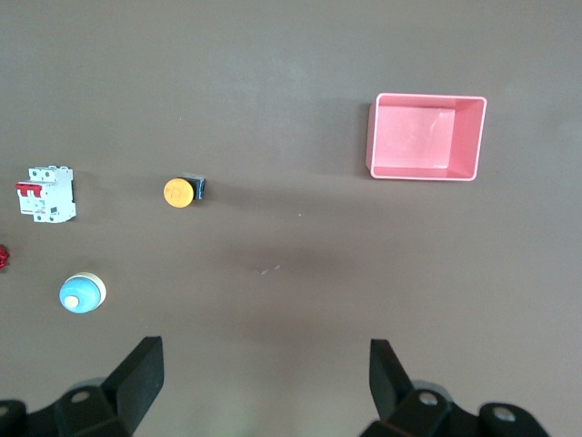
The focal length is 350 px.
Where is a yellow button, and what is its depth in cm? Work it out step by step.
Location: (178, 191)
Endpoints: (164, 193), (194, 193)
Apparent span = 194 - 164 = 30 px
Physical span ≈ 4.0 cm
Depth = focal length * physical span / apparent span = 350 * 4.0 / 30 = 46.7 cm
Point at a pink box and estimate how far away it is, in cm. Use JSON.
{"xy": [423, 137], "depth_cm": 53.1}
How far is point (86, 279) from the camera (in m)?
0.556
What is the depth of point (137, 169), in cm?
53.7
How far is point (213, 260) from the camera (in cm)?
57.4
